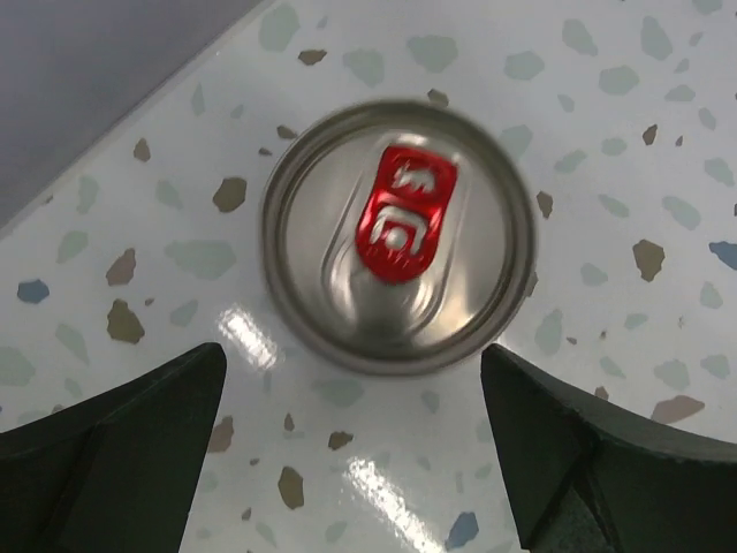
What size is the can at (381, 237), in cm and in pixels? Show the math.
True size ≈ 13.1 cm
Opposite edges: (260, 237), (536, 237)
Size in pixels = 536 − 260 = 276 px
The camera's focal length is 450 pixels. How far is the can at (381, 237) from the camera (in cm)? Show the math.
Distance = focal length × true size / size in pixels = 450 × 13.1 / 276 = 21.4 cm
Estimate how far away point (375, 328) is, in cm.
21.3
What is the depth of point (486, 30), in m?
0.214
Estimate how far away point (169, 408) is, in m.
0.108
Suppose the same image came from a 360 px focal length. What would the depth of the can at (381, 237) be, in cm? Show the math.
Distance = focal length × true size / size in pixels = 360 × 13.1 / 276 = 17.1 cm
